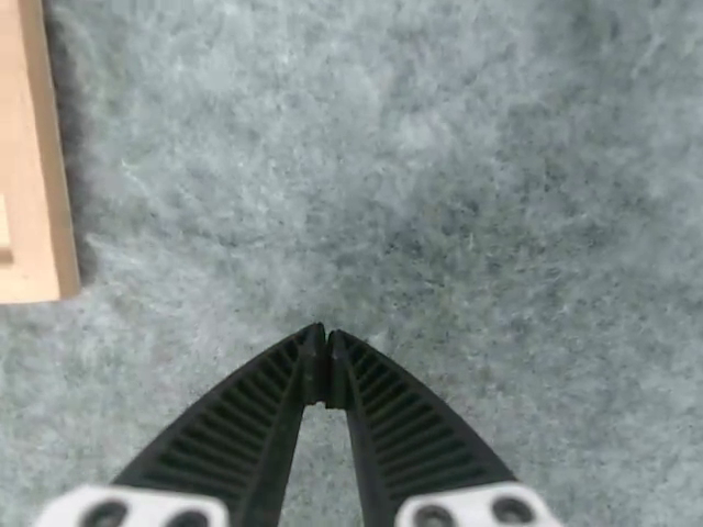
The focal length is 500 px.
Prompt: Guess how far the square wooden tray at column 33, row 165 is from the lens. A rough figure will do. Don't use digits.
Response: eleven centimetres

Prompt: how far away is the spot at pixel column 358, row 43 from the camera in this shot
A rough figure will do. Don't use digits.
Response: twelve centimetres

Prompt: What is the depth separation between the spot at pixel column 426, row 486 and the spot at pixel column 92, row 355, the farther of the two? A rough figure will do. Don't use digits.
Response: five centimetres

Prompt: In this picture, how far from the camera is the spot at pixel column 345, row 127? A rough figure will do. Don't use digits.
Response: twelve centimetres

